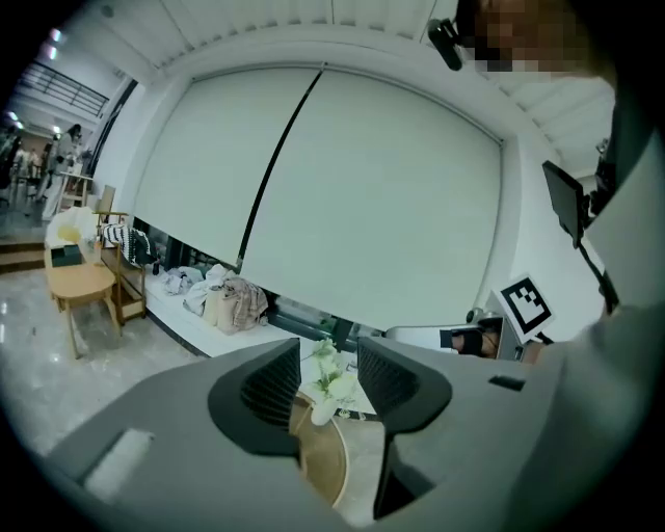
Prompt: Compute the norm of the vector from the spot at pixel [349, 300] to the spot at pixel [212, 343].
1. 204.0 cm
2. 101.8 cm
Response: 2

Prompt: Where along the depth axis is the spot at pixel [378, 324], counting from the camera?
1. 16.7 cm
2. 103.4 cm
3. 30.7 cm
4. 56.3 cm
Response: 2

Prompt: how far the spot at pixel [240, 310] from the spot at pixel [338, 274]
1. 29.8 cm
2. 13.7 cm
3. 64.9 cm
4. 6.3 cm
Response: 3

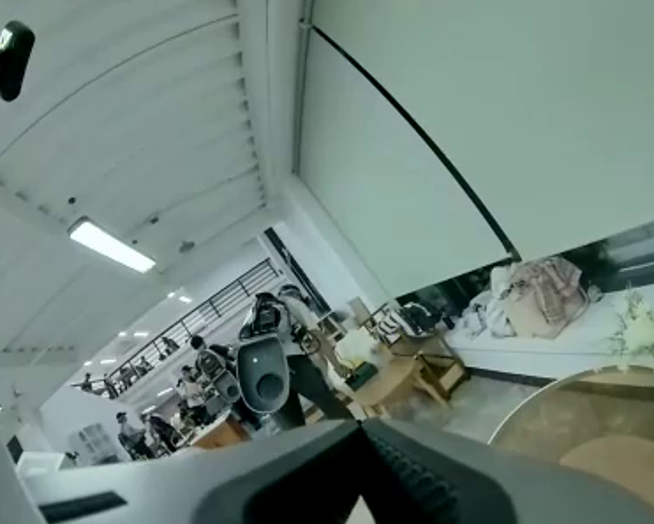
Prompt: Compute the norm of the vector from the spot at pixel [267, 138] to the spot at pixel [415, 380].
1. 116.9 cm
2. 530.0 cm
3. 1128.4 cm
4. 248.9 cm
Response: 4

Prompt: Where along the depth axis is the spot at pixel [459, 159], counting from the camera?
1. 248.7 cm
2. 525.7 cm
3. 117.7 cm
Response: 3

Prompt: how far the spot at pixel [346, 249] from the spot at pixel [237, 154]
1. 374.7 cm
2. 158.8 cm
3. 244.0 cm
4. 103.4 cm
Response: 2

